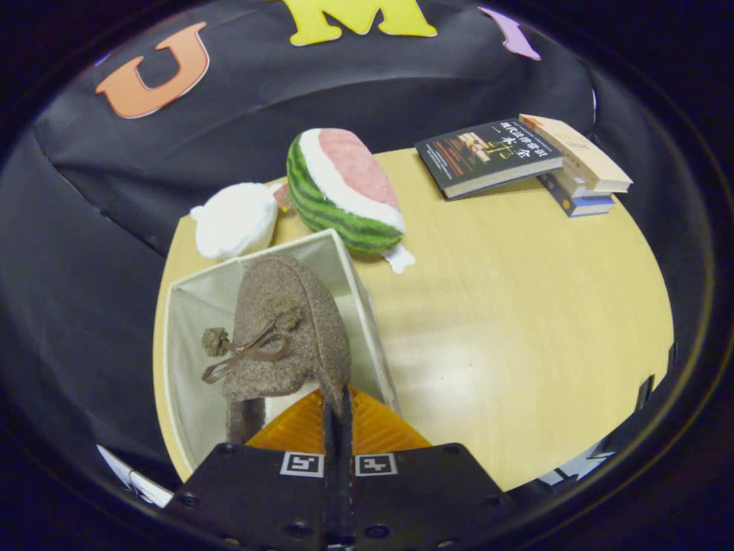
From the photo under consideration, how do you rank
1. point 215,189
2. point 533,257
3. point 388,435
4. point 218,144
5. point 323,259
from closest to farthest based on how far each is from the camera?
point 388,435 < point 323,259 < point 533,257 < point 218,144 < point 215,189

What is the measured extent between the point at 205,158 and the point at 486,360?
0.755 metres

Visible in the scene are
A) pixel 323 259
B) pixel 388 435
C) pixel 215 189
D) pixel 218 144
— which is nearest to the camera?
pixel 388 435

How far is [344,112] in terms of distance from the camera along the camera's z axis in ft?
1.553

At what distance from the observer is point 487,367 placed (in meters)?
0.256

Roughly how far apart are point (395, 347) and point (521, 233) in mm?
300

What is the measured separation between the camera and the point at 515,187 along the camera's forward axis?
41.5 cm

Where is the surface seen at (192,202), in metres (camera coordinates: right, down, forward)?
(-0.505, -0.251, 0.557)

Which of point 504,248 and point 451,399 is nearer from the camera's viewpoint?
point 451,399

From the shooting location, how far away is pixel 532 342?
257mm

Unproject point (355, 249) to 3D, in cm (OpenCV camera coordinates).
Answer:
(-1.6, -4.1, 33.2)

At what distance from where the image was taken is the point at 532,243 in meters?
0.339

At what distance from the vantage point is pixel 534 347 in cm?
25.3

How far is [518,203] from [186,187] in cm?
81.2

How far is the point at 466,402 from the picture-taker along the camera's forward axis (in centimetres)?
23.9

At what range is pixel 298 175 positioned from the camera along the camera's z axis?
1.038 ft

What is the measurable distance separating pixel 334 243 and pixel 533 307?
28.4 centimetres

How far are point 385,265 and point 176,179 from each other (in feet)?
2.042

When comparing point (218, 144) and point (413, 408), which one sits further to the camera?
point (218, 144)

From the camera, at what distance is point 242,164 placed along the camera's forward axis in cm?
52.3

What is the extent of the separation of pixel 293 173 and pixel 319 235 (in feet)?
0.674

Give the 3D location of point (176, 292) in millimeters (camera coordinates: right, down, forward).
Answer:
(-196, 20, 199)

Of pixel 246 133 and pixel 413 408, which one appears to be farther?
pixel 246 133
